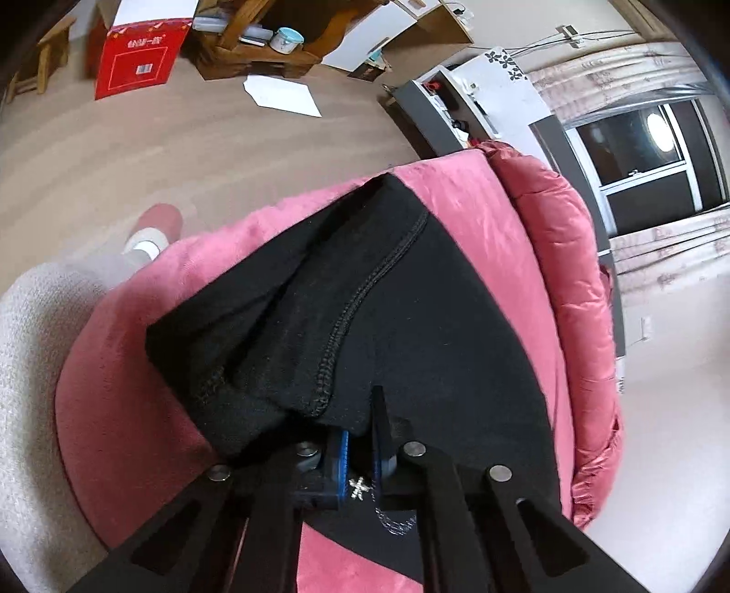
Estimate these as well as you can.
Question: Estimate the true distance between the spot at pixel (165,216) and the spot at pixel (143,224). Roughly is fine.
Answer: 53 mm

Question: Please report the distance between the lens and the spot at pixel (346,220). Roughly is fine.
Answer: 159 mm

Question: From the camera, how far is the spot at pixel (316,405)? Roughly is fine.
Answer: 106 mm

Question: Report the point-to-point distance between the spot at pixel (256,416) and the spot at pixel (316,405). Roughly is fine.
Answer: 24 mm

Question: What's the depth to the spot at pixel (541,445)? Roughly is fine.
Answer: 187 mm

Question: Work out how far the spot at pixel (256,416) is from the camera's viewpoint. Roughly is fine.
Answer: 97 mm

